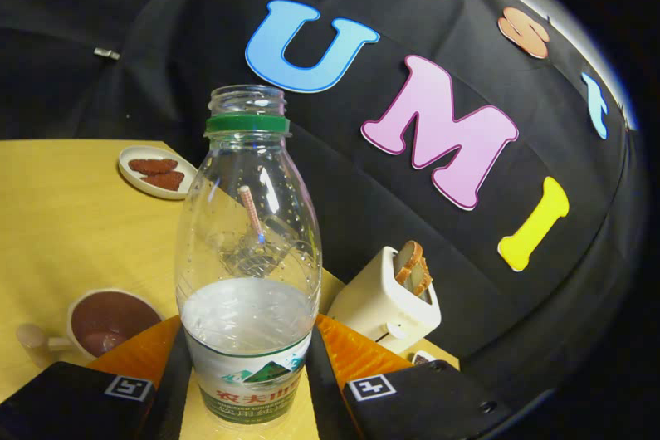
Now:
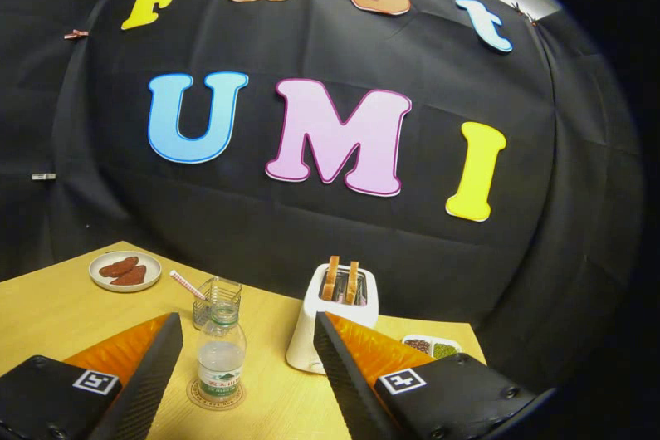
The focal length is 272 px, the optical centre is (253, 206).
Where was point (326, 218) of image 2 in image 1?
[397, 203]
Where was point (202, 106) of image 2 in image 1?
[319, 42]
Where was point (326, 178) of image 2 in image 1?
[416, 163]
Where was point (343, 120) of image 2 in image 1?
[455, 118]
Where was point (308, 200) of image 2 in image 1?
[388, 177]
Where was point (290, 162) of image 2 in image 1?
[389, 131]
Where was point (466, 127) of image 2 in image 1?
[547, 181]
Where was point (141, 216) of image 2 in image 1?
[194, 121]
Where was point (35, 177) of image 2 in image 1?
[97, 51]
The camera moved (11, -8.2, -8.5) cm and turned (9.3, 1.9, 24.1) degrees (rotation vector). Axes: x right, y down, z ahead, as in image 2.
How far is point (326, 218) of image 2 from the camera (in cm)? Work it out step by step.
In image 1: (397, 203)
Lens distortion: too large to triangulate
Depth ≈ 65.7 cm
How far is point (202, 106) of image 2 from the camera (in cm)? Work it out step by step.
In image 1: (319, 42)
Lens distortion: too large to triangulate
Depth ≈ 70.9 cm
